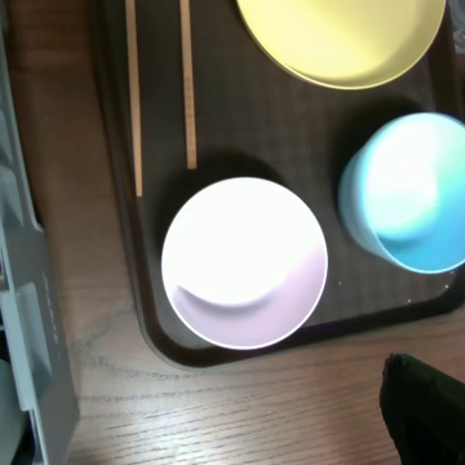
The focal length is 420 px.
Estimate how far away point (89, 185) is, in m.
0.327
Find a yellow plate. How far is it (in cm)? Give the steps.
Pixel: (348, 44)
Edges: (260, 44), (430, 44)
Apparent span = 430 - 260 = 170 px
Real span ≈ 14.6 cm
Depth = focal length · real span / apparent span = 420 · 14.6 / 170 = 36.1 cm
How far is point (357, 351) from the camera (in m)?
0.358
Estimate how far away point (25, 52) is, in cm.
32.1
